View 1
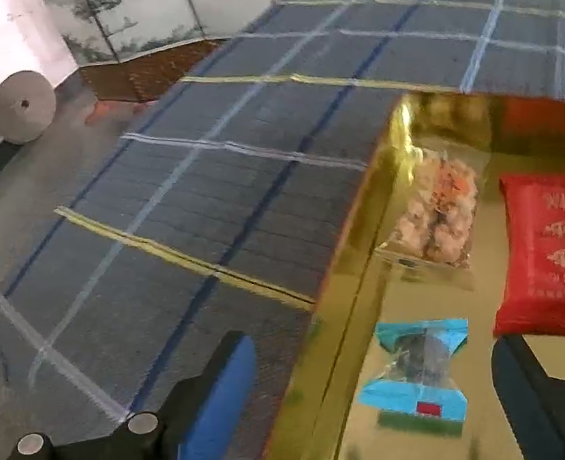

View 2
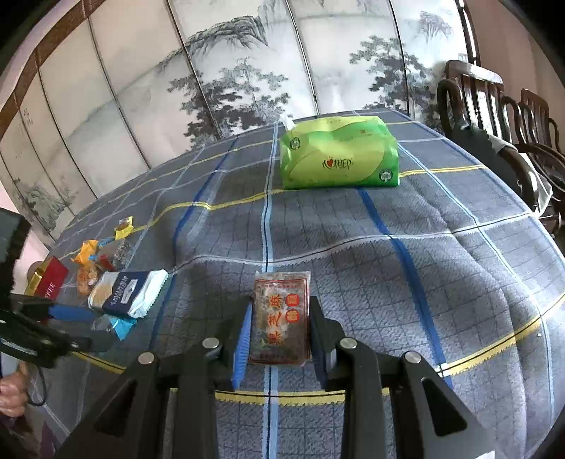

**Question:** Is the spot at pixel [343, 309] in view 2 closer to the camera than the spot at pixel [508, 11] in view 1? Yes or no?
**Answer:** yes

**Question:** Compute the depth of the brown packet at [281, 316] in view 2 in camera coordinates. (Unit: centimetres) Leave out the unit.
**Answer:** 10.5

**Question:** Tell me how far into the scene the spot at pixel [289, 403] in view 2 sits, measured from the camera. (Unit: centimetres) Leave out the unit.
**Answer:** 9.9

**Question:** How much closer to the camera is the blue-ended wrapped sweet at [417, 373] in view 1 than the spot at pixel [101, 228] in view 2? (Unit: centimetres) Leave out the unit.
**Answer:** 22.2

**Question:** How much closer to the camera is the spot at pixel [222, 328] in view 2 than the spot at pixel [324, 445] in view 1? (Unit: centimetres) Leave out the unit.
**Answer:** 8.4

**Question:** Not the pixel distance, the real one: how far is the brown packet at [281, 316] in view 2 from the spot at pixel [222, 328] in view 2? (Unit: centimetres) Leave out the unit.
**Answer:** 3.1

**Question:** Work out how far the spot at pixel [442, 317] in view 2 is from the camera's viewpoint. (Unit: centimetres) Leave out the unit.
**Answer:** 10.2

